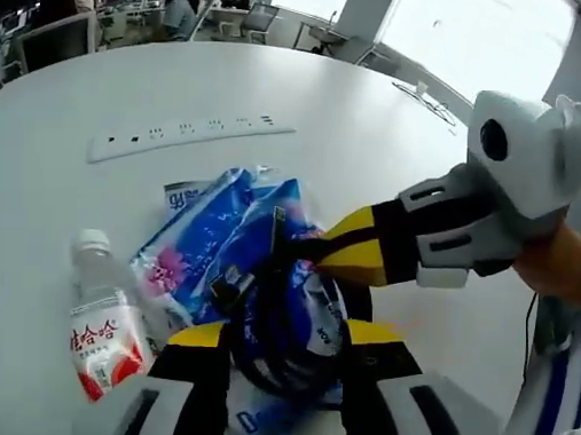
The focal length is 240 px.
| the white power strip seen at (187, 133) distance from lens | 11 inches |
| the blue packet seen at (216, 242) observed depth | 6 inches |
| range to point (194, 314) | 5 inches |
